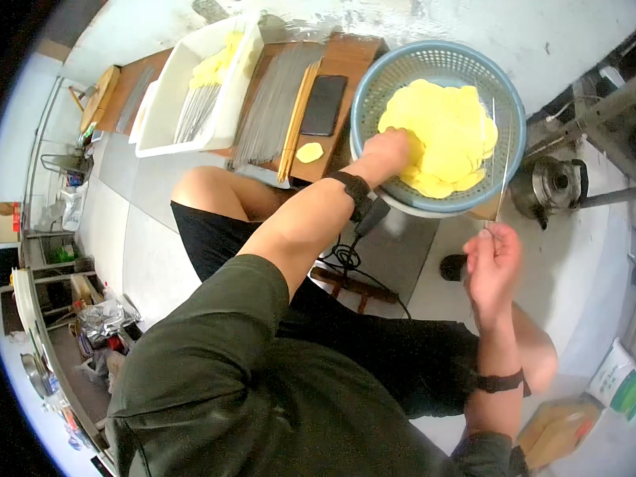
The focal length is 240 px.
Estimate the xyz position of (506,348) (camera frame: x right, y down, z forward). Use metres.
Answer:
(0.241, 0.148, 0.225)

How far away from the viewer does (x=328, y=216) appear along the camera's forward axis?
0.31 m

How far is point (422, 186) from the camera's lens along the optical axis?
452mm

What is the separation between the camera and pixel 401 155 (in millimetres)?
381

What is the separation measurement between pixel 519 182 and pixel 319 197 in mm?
662

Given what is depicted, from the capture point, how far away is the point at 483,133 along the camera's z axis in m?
0.38

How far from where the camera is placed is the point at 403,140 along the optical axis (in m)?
0.40

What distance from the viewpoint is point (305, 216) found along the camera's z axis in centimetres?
28.8

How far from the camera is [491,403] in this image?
0.724ft

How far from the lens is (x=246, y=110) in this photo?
542mm

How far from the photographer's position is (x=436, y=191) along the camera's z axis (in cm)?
43.7

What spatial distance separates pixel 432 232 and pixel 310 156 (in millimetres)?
463

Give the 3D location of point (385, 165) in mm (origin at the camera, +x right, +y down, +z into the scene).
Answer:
(104, -116, 363)

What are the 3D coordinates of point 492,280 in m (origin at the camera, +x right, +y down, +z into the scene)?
(0.212, 0.052, 0.240)
